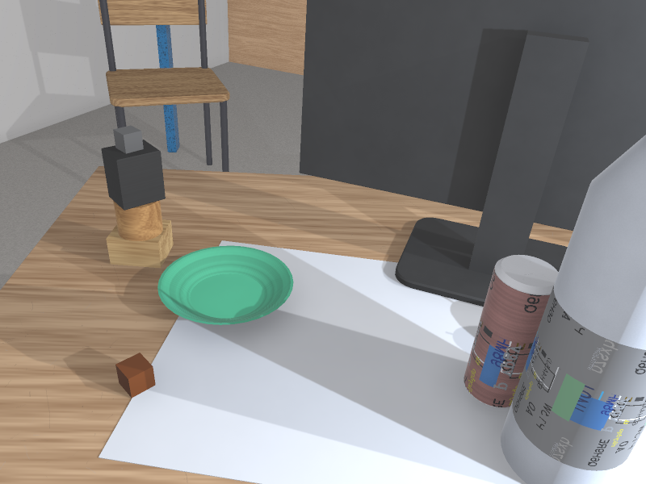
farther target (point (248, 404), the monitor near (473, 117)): the monitor near (473, 117)
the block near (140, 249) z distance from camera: 618 millimetres
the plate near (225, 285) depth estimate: 603 millimetres
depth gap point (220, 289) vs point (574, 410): 230 millimetres
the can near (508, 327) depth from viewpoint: 432 millimetres
